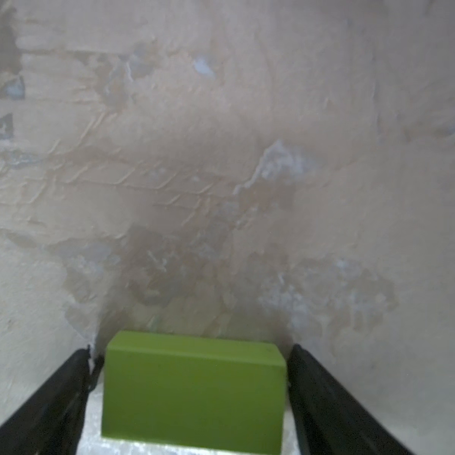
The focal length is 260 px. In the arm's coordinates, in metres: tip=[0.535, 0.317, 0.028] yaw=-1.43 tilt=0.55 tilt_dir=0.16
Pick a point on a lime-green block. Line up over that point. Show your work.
Lime-green block: pixel (198, 392)
Spot straight below the gripper: (191, 372)
Error right in the image ≈ 0.003 m
Error up in the image ≈ 0.000 m
Image right, in the arm's axes = (cos(yaw), sin(yaw)) = (cos(-1.43), sin(-1.43)) = (0.140, -0.990)
Image up, in the arm's axes = (-sin(yaw), cos(yaw)) = (0.990, 0.140)
Move = error right · image right + error up · image up = 0.003 · (0.140, -0.990) + 0.000 · (0.990, 0.140) = (0.000, -0.003) m
Target = tip + move = (0.535, 0.317) + (0.000, -0.003) = (0.535, 0.314) m
Distance to move = √(0.000² + (-0.003)²) = 0.003 m
Already lined up (within 0.02 m)? 0.003 < 0.02, so yes
